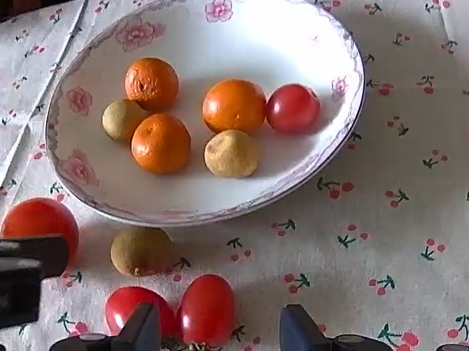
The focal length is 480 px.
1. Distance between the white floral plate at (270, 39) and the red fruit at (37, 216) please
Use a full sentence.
A string stretched from the white floral plate at (270, 39) to the red fruit at (37, 216) would measure 18.2 centimeters.
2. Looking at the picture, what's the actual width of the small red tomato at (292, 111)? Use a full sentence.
From the image, the width of the small red tomato at (292, 111) is estimated at 2.8 centimeters.
